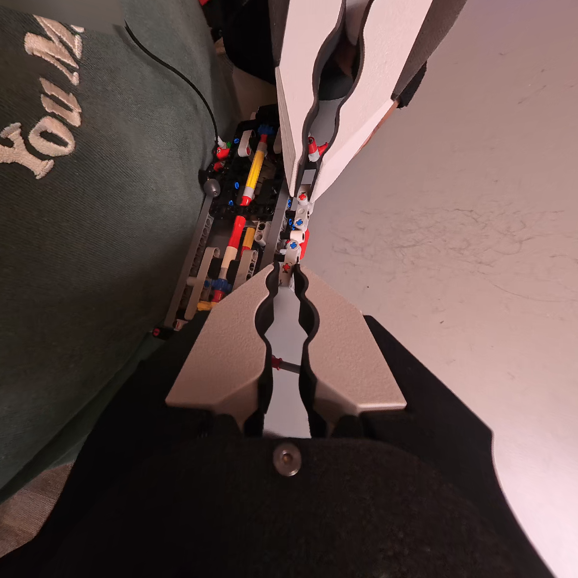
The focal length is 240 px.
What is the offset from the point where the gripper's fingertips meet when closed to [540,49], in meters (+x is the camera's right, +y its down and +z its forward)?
(0.221, -0.195, 0.060)

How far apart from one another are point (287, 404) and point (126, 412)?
0.146 m

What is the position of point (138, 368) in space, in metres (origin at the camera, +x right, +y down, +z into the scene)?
(-0.045, 0.024, 0.073)

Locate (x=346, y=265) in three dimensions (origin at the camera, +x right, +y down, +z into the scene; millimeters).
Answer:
(48, -19, 204)

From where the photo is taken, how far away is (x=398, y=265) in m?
0.196

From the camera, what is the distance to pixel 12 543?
1.006 meters

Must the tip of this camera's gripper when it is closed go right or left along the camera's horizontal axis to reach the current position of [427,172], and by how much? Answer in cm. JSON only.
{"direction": "right", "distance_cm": 11.9}

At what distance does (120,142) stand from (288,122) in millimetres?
86

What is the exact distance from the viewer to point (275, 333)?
0.665ft

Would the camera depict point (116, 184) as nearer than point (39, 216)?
No

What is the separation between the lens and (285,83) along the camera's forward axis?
12.7 cm

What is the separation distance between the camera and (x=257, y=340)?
8.3cm

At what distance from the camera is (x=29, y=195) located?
0.090 metres

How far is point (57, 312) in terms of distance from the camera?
10.6cm

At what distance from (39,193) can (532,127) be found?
0.328 metres

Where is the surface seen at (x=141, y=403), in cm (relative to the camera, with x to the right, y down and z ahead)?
(-3.9, 3.0, 6.4)

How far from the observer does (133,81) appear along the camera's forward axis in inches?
4.90

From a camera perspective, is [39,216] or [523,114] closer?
[39,216]

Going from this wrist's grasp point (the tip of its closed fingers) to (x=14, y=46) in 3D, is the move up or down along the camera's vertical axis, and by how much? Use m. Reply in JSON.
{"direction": "up", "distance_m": 0.070}

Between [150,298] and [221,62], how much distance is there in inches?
11.55

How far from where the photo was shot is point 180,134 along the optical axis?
0.514 feet

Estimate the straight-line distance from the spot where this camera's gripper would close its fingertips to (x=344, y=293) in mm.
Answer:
68

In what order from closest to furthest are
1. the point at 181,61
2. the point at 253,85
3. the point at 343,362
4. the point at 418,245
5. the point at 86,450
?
1. the point at 86,450
2. the point at 343,362
3. the point at 181,61
4. the point at 418,245
5. the point at 253,85

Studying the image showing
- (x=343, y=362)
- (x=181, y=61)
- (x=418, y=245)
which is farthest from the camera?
(x=418, y=245)

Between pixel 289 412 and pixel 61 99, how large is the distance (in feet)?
0.700

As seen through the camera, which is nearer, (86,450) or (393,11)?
(86,450)

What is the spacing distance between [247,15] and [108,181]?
29.3 centimetres
